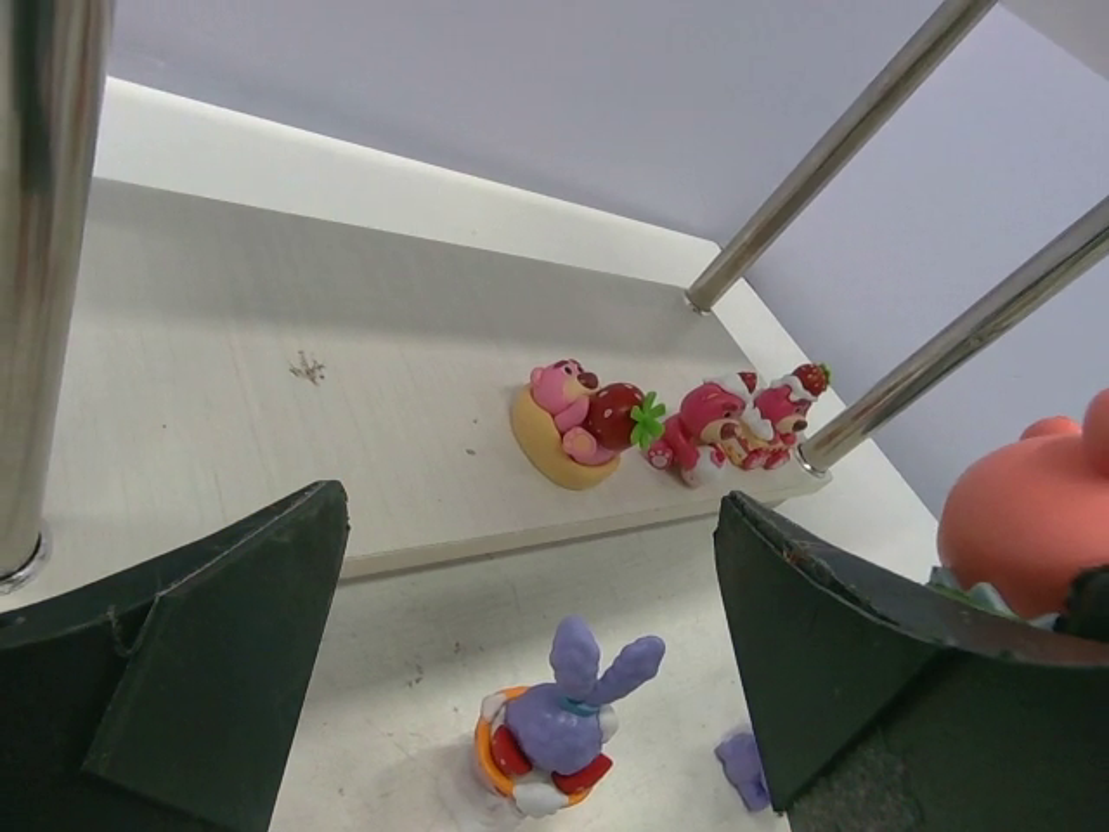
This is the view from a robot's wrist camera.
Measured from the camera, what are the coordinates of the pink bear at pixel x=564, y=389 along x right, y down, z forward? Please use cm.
(0.6, -1.7, 32.4)
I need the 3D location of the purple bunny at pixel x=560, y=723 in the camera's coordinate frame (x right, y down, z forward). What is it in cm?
(0.3, 10.6, 24.0)
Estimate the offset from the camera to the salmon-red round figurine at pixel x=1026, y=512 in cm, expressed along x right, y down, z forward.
(6.7, 1.2, 9.5)
